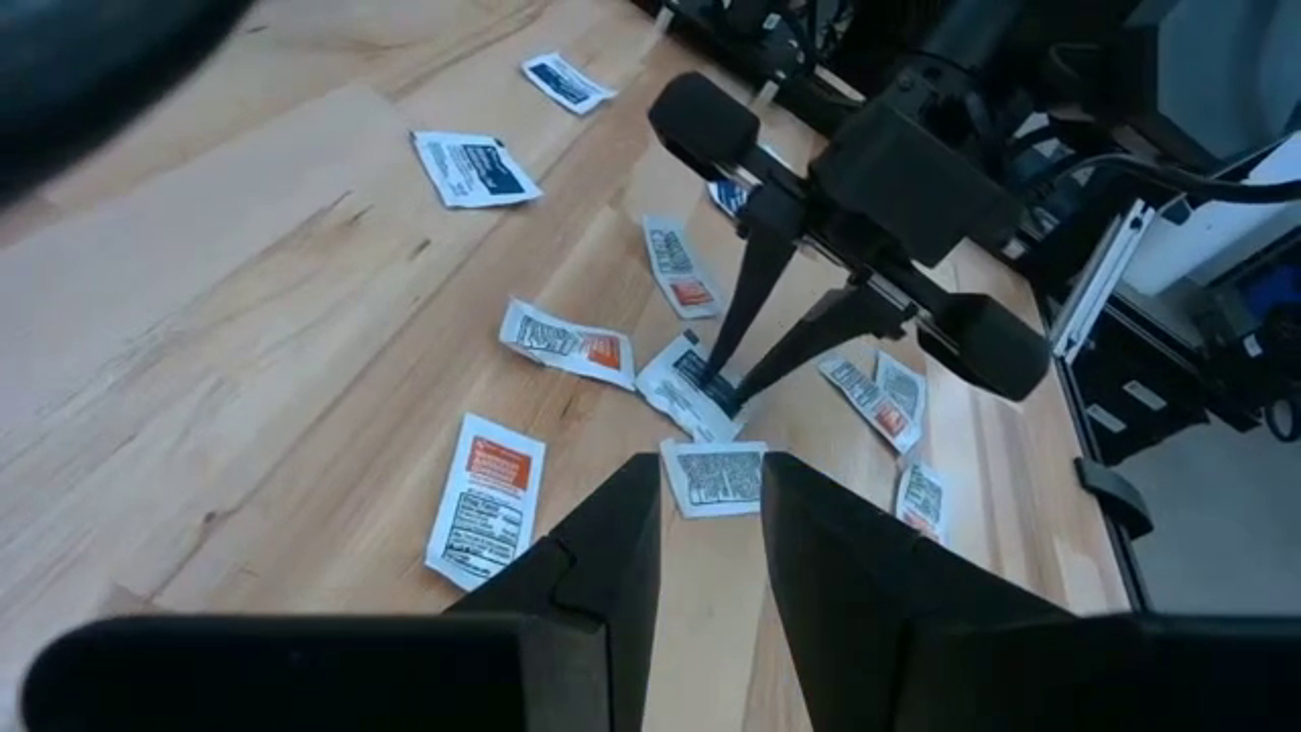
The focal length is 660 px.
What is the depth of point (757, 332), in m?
0.35
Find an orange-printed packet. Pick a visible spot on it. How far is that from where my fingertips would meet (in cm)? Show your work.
Where the fingertips would meet: at (716, 487), depth ≈ 11.0 cm
Orange-printed packet: at (480, 537), depth ≈ 20.5 cm
Forward = object depth - fingertip depth = 20.5 - 11.0 = 9.5 cm
Right of the fingertips ≈ -6.4 cm
Down from the fingertips ≈ 3.2 cm
Distance = √(forward² + right² + down²) = √(9.5² + (-6.4)² + 3.2²) = 11.9 cm
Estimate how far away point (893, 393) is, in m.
0.37
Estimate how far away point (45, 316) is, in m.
0.18
